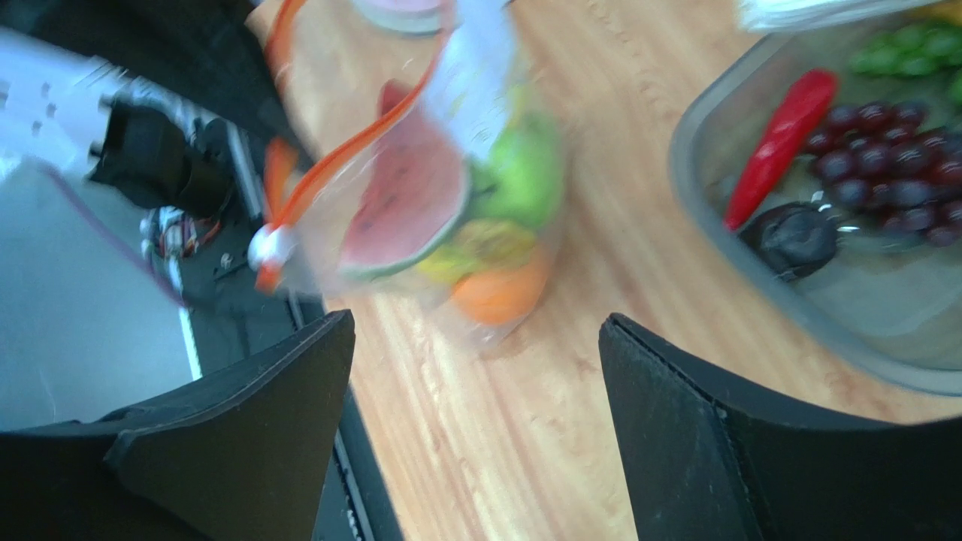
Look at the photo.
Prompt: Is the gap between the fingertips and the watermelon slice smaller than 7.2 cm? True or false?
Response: false

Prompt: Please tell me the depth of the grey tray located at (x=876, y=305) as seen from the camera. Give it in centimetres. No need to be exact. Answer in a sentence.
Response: It's 35 cm away.

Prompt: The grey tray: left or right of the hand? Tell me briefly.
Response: Right, as far as I can tell.

